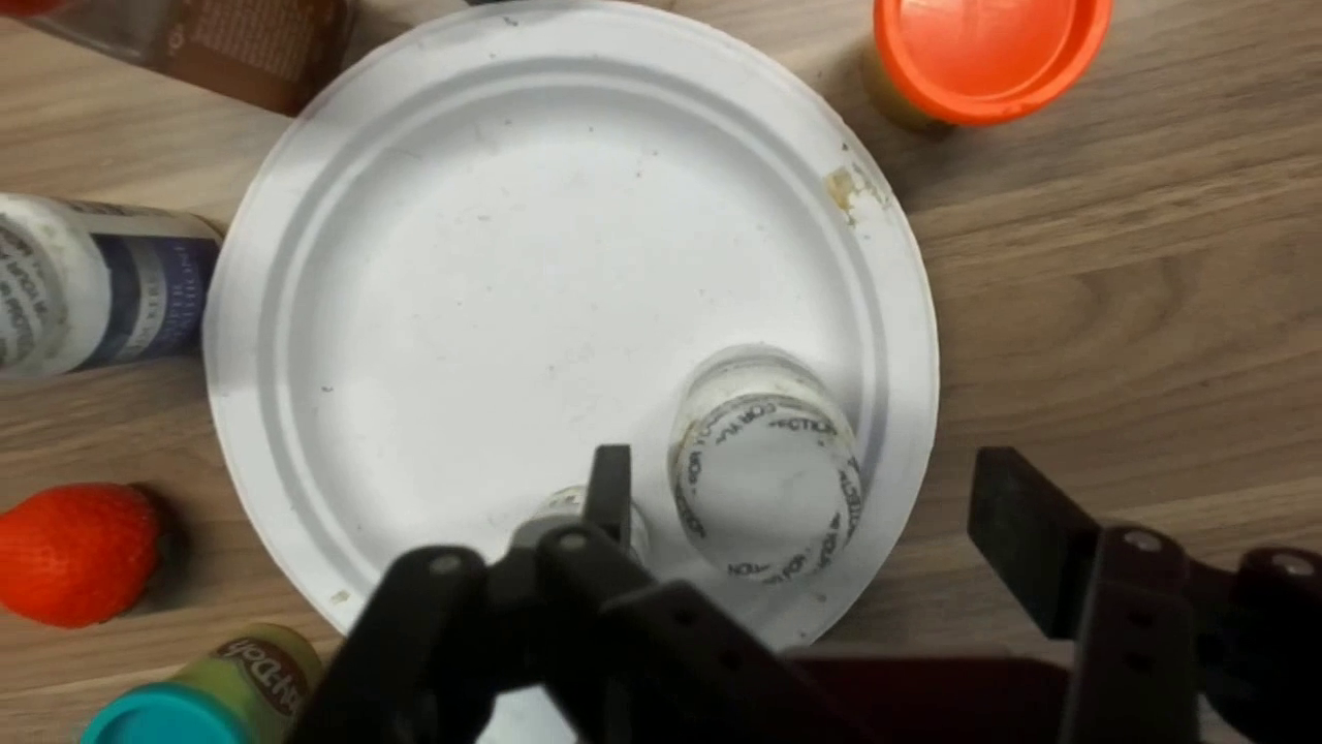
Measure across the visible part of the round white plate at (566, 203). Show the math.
Real size: about 21.3 cm
Opposite edges: (209, 306), (935, 333)
Apparent size = sqrt((935 - 209)^2 + (333 - 306)^2) = 727 px
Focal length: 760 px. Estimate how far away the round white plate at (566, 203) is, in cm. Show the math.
Distance from the camera = focal length * real size / apparent size = 760 * 21.3 / 727 = 22.3 cm
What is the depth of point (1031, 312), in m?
0.233
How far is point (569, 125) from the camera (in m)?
0.226
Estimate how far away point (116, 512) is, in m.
0.235
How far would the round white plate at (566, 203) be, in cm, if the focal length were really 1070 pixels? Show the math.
Distance from the camera = focal length * real size / apparent size = 1070 * 21.3 / 727 = 31.3 cm
